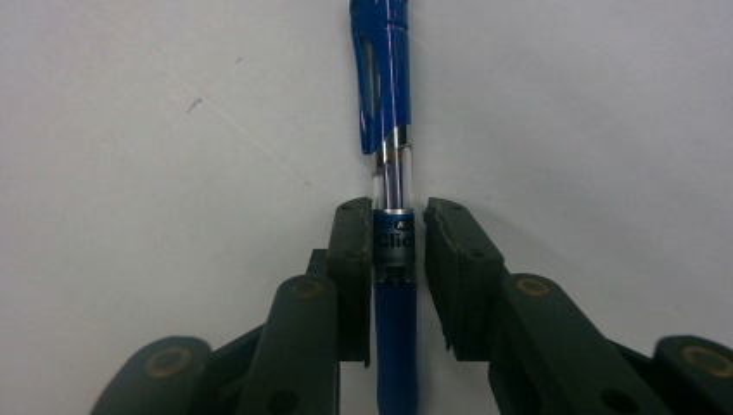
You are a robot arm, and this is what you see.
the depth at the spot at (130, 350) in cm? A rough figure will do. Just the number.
12
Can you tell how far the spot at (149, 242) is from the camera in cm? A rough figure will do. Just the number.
12
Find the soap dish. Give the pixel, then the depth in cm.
Not in view
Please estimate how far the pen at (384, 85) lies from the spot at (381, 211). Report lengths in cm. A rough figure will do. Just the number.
3
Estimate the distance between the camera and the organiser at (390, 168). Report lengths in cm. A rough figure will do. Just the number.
Not in frame
